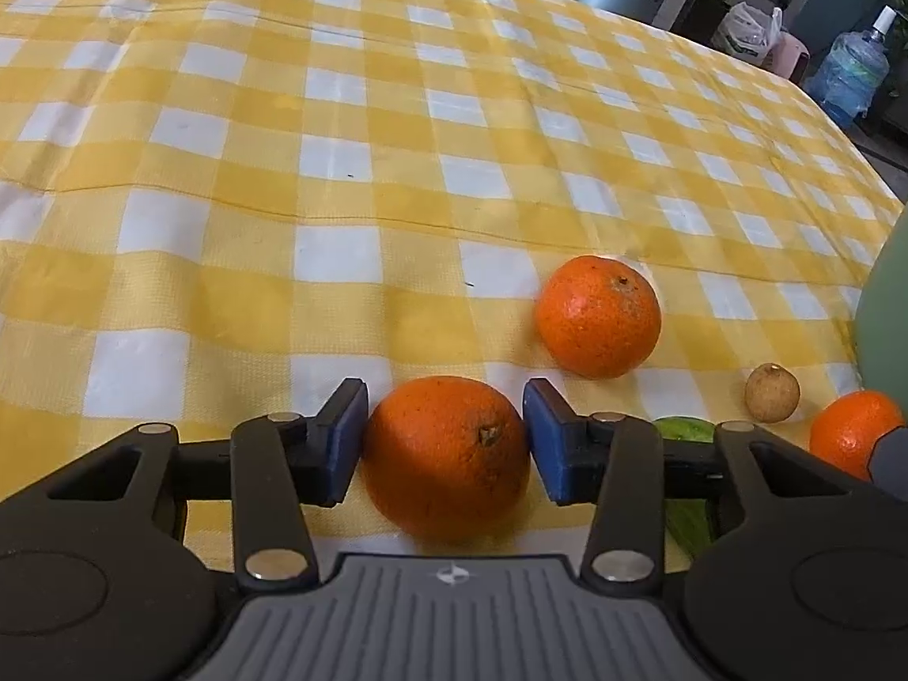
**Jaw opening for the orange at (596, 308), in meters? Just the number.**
0.043

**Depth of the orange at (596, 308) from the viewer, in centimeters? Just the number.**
18.4

